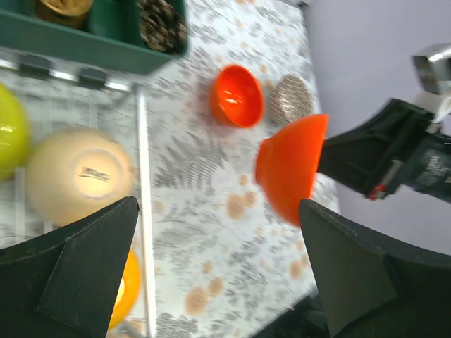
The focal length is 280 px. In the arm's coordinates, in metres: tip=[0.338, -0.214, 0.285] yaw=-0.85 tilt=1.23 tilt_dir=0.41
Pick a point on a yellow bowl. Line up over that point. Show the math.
Yellow bowl: pixel (15, 126)
Where the gripper would land: (83, 222)
Error right in the picture ≈ -0.088 m
Error up in the picture ≈ 0.075 m
Picture right, in the arm's axes = (cos(yaw), sin(yaw)) = (cos(-0.85), sin(-0.85)) = (0.660, -0.751)
Picture up, in the arm's axes = (-sin(yaw), cos(yaw)) = (0.751, 0.660)
Move = error right × picture right + error up × picture up = -0.088 × (0.660, -0.751) + 0.075 × (0.751, 0.660) = (-0.002, 0.116) m
New position = tip + move = (0.338, -0.214) + (-0.002, 0.116) = (0.336, -0.098) m
Length of the move = √((-0.002)² + 0.116²) = 0.116 m
Lined up before the move (within 0.02 m)? 0.116 ≥ 0.02, so no
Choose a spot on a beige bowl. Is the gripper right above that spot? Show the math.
Beige bowl: pixel (79, 172)
Where the gripper would land: (83, 222)
Error right in the picture ≈ -0.037 m
Error up in the picture ≈ 0.039 m
Picture right, in the arm's axes = (cos(yaw), sin(yaw)) = (cos(-0.85), sin(-0.85)) = (0.660, -0.751)
Picture up, in the arm's axes = (-sin(yaw), cos(yaw)) = (0.751, 0.660)
Move = error right × picture right + error up × picture up = -0.037 × (0.660, -0.751) + 0.039 × (0.751, 0.660) = (0.005, 0.054) m
New position = tip + move = (0.338, -0.214) + (0.005, 0.054) = (0.343, -0.160) m
Length of the move = √(0.005² + 0.054²) = 0.054 m
Lined up (within 0.02 m)? 0.054 ≥ 0.02, so no
